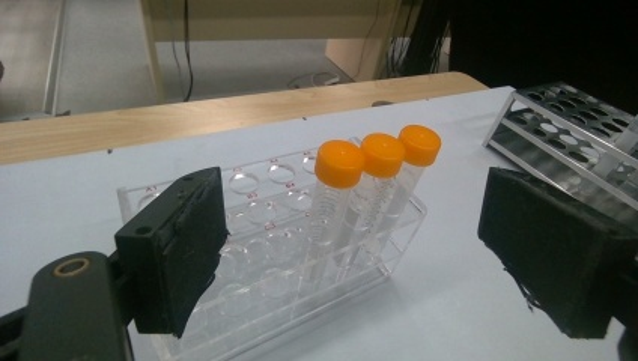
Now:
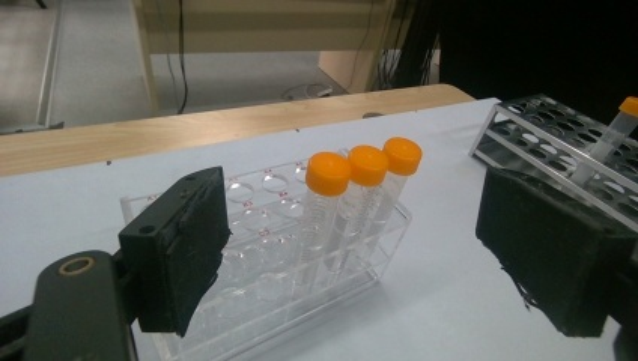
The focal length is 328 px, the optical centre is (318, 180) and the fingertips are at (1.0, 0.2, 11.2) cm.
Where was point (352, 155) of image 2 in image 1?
[366, 144]
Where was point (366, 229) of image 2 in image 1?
[378, 223]
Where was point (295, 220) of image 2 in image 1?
[303, 213]
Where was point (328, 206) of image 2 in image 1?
[339, 199]
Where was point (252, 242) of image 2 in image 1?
[257, 236]
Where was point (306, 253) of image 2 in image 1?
[314, 248]
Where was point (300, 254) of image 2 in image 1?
[307, 250]
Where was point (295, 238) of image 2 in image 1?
[303, 232]
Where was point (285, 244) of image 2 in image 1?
[291, 238]
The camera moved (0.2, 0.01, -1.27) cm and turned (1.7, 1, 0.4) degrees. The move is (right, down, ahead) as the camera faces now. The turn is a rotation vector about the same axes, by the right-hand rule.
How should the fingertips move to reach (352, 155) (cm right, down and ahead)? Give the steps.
Match in image 1: (366, 144)
Lens distortion: small
Corrected for the turn = (366, 144) rotated by (-1.7, -1, -0.4) degrees = (360, 154)
Shift in x = 360 - 352 = 8 px, too small to triangulate
Estimated depth ~ 16.2 cm
Right of the camera = (x - centre x) * depth / focal length = (352 - 318) * 16.2 / 328 = 1.7 cm
Down from the camera = (y - centre y) * depth / focal length = (155 - 180) * 16.2 / 328 = -1.2 cm
Offset = (right, down, depth) - fingertips = (1.7, -1.2, 16.2) - (1.0, 0.2, 11.2) = (0.7, -1.4, 5.0) cm
Between the fingers? no
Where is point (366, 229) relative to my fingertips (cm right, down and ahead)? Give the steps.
Match in image 1: (378, 223)
Lens distortion: small
Corrected for the turn = (378, 223) rotated by (-1.7, -1, -0.4) degrees = (373, 232)
Shift in x = 373 - 366 = 7 px, too small to triangulate
Estimated depth ~ 19.6 cm
Right of the camera = (x - centre x) * depth / focal length = (366 - 318) * 19.6 / 328 = 2.9 cm
Down from the camera = (y - centre y) * depth / focal length = (229 - 180) * 19.6 / 328 = 2.9 cm
Offset = (right, down, depth) - fingertips = (2.9, 2.9, 19.6) - (1.0, 0.2, 11.2) = (1.9, 2.7, 8.4) cm
Between the fingers? no
